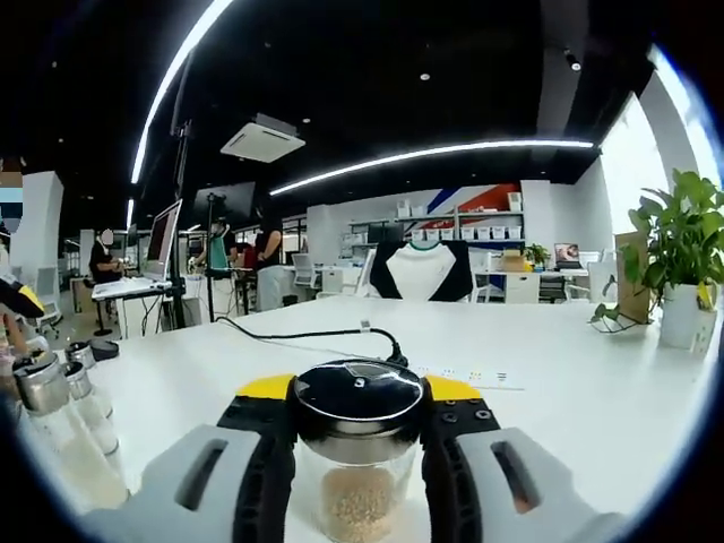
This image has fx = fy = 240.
<question>please estimate depth for the power strip at column 475, row 377
[millimetres] Roughly is fine.</question>
<answer>Around 297 millimetres.</answer>
<question>please estimate depth for point column 222, row 203
[millimetres] Roughly is fine.</question>
<answer>Around 1731 millimetres.</answer>
<question>please estimate depth for point column 528, row 376
[millimetres] Roughly is fine.</question>
<answer>Around 263 millimetres.</answer>
<question>please estimate depth for the seasoning jar at column 358, row 451
[millimetres] Roughly is fine.</question>
<answer>Around 74 millimetres.</answer>
<question>please estimate depth for point column 328, row 214
[millimetres] Roughly is fine.</question>
<answer>Around 6100 millimetres.</answer>
<question>please estimate depth for point column 496, row 312
[millimetres] Roughly is fine.</question>
<answer>Around 664 millimetres.</answer>
